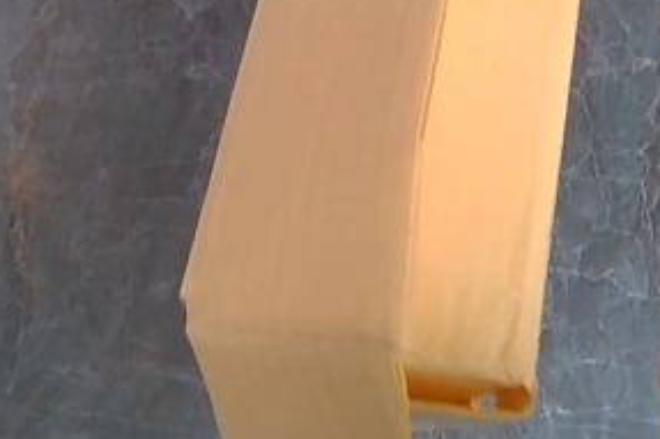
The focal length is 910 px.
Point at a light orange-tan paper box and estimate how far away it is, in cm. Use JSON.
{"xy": [362, 290], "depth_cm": 10.5}
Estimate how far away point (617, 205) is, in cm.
23.2
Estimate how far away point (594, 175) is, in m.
0.235
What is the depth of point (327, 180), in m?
0.114
